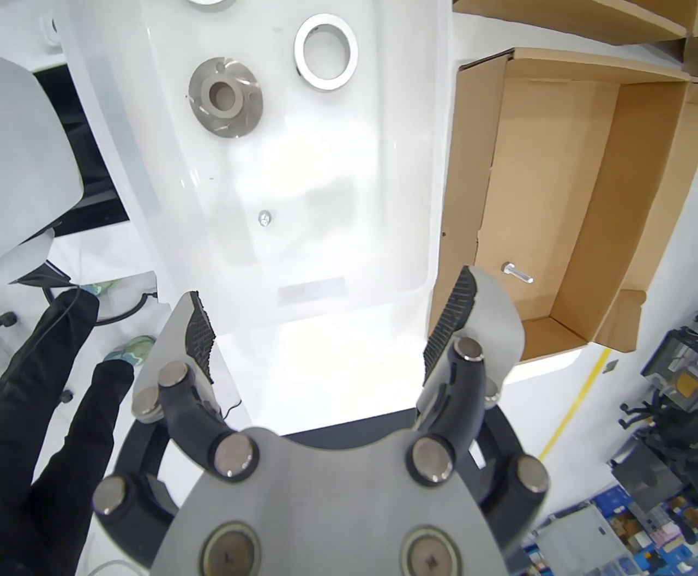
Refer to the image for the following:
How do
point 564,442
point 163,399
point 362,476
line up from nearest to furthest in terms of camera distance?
point 362,476, point 163,399, point 564,442

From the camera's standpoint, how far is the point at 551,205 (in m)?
0.299

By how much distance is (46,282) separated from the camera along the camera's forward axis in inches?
23.66

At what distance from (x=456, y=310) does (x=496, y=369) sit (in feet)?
0.082

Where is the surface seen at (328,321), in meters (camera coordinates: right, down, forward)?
(-0.011, 0.057, 0.332)

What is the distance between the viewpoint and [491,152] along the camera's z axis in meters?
0.196

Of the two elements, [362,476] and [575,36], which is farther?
[575,36]

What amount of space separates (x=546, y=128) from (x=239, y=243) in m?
0.341

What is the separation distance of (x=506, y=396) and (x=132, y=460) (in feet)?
7.839

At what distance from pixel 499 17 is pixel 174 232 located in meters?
0.349

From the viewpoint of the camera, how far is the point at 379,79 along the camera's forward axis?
0.709 feet

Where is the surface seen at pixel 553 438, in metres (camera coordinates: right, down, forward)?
(2.127, 1.587, 2.364)

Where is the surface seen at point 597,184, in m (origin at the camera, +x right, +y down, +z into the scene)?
(0.318, -0.111, 0.292)

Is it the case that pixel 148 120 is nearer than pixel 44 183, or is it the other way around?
pixel 148 120

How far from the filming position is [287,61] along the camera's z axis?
0.202m

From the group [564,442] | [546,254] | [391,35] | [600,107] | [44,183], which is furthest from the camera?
[564,442]

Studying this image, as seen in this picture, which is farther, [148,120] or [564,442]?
[564,442]

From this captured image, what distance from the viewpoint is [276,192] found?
24.9cm

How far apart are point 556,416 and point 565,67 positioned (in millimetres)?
3001

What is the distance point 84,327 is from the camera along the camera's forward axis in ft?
2.839

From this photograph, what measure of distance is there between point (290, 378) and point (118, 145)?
31.9 cm

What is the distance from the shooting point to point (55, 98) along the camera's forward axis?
0.394 meters

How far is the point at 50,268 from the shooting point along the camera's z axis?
58.1cm
